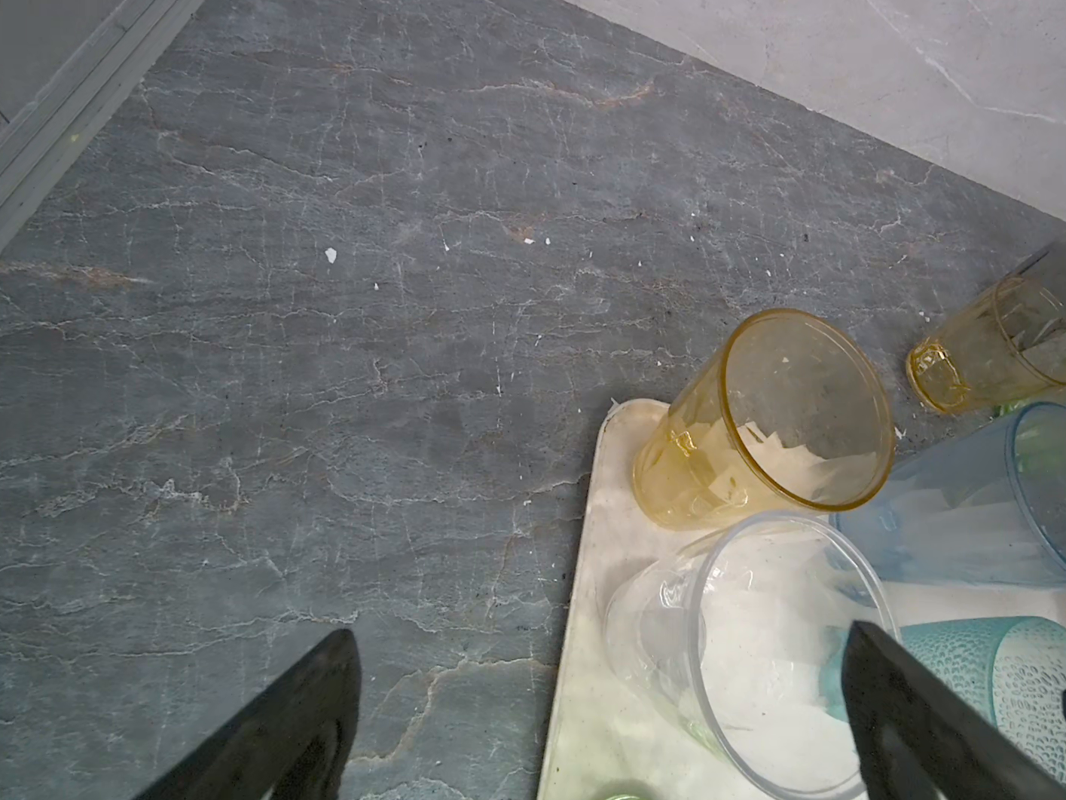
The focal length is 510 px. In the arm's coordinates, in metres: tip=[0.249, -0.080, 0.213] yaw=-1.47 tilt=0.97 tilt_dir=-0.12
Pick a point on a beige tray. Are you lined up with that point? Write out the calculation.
Beige tray: at (613, 749)
Going straight down, the gripper lands at: (489, 655)
Error right in the image ~ 0.067 m
Error up in the image ~ -0.041 m
Image right, in the arm's axes = (cos(yaw), sin(yaw)) = (cos(-1.47), sin(-1.47)) = (0.101, -0.995)
Image up, in the arm's axes = (-sin(yaw), cos(yaw)) = (0.995, 0.101)
Move = error right * image right + error up * image up = 0.067 * (0.101, -0.995) + (-0.041) * (0.995, 0.101) = (-0.034, -0.071) m
New position = tip + move = (0.249, -0.080) + (-0.034, -0.071) = (0.215, -0.151) m
Length of the move = sqrt((-0.034)**2 + (-0.071)**2) = 0.079 m
Lined up (within 0.02 m)? 0.079 >= 0.02, so no
